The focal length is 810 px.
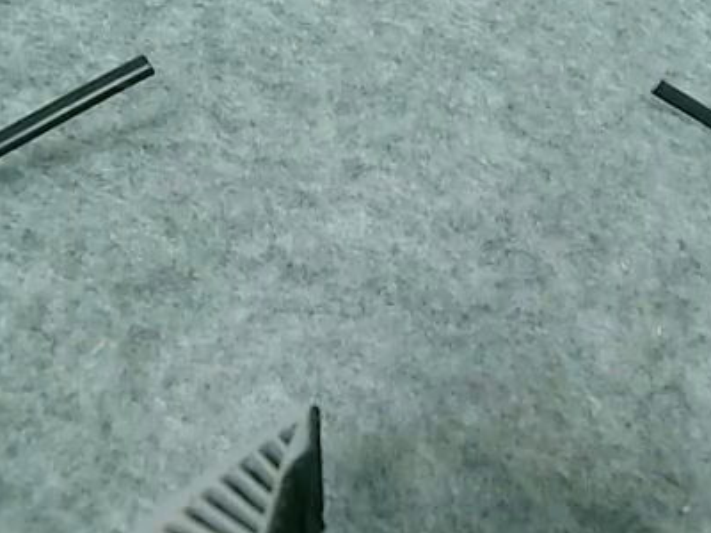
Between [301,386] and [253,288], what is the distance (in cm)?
2.3

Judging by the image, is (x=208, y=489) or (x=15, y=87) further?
(x=15, y=87)

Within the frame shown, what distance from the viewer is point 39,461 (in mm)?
143

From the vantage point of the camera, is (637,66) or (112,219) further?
(637,66)

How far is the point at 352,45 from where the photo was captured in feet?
0.662

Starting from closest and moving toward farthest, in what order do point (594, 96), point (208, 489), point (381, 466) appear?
1. point (208, 489)
2. point (381, 466)
3. point (594, 96)

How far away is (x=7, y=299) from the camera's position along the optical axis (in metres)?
0.153

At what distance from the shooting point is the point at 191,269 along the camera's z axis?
164mm

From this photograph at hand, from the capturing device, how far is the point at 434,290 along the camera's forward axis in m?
0.176

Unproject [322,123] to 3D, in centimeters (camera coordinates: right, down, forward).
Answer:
(-0.8, -3.3, 18.8)

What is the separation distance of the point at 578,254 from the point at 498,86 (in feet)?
0.165

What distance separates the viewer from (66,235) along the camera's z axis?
0.161 m

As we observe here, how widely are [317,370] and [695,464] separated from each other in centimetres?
8.7

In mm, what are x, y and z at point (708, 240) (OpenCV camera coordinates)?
(90, -7, 203)

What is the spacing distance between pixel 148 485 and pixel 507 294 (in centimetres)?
8.6

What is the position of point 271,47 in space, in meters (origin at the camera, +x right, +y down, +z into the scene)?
(-0.020, -0.052, 0.194)

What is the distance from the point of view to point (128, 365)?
0.503 feet

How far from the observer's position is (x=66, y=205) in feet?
0.538

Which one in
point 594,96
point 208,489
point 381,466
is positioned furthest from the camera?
point 594,96

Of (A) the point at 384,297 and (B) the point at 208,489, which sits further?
(A) the point at 384,297

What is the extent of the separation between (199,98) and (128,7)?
0.094 ft

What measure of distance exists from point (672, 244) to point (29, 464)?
15.3 cm

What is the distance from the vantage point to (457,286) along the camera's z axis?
178mm
